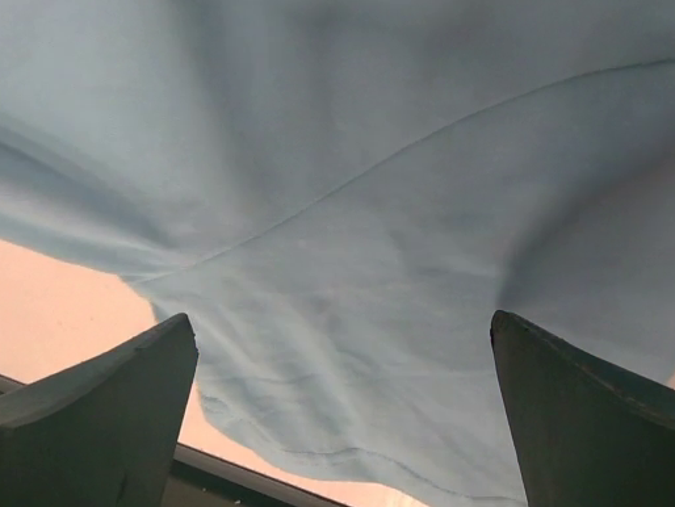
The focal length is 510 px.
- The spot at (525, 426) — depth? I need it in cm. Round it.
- Maybe 12 cm.
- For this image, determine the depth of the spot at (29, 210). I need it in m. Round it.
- Estimated at 0.21 m.
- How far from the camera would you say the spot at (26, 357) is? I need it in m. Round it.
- It's 0.28 m away.
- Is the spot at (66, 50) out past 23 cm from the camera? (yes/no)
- no
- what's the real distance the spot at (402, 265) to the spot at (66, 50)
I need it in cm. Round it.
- I'd say 12 cm.
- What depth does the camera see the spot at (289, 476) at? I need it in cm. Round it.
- Looks like 25 cm.
